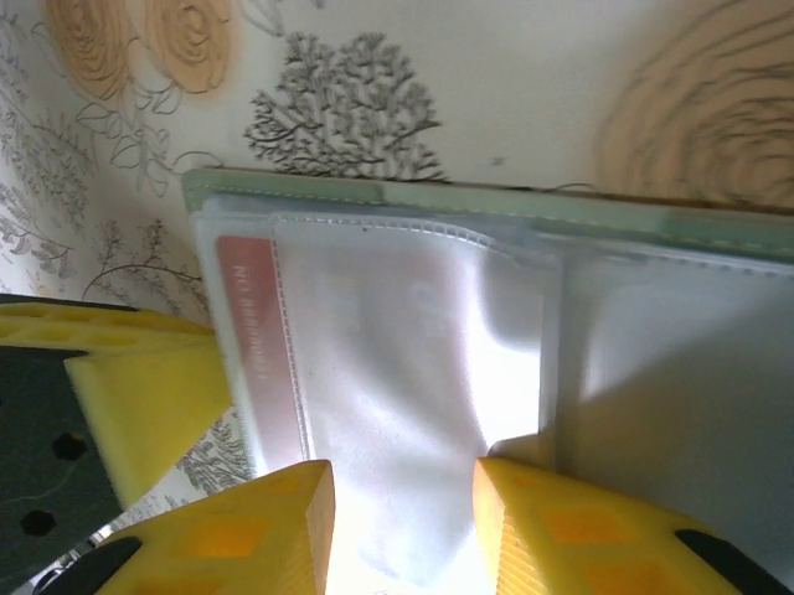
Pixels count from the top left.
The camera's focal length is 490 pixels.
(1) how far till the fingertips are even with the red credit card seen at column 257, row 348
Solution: 1.1 in forward.
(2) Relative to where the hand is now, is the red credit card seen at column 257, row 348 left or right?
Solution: Left for the red credit card seen at column 257, row 348.
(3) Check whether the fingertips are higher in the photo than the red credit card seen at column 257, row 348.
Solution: No.
